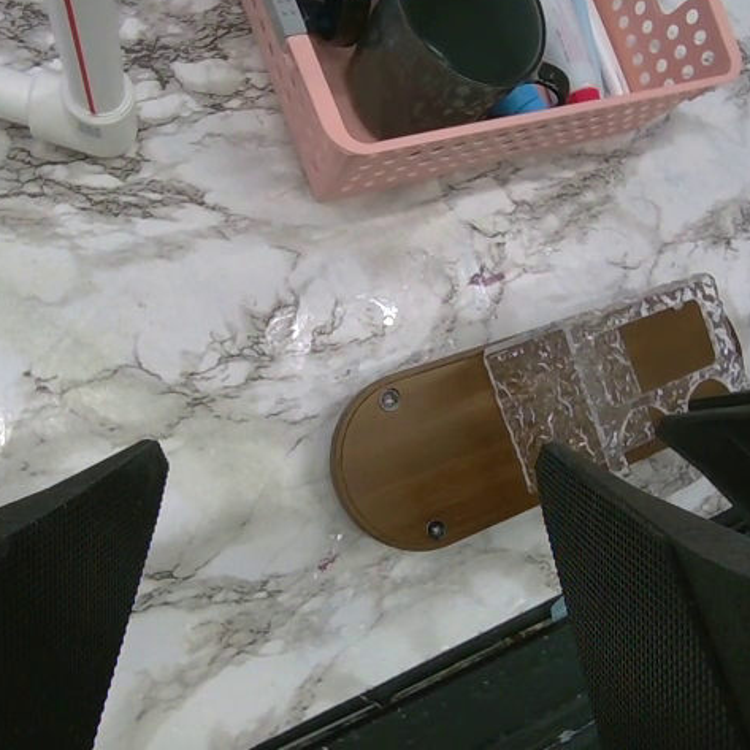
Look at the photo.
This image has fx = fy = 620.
Centering the tool tip on the pink basket at x=681, y=53 calls for a sideways translation of 21.7 cm right.
The axial distance from the jaws to the pink basket at x=681, y=53 is 36.3 cm.
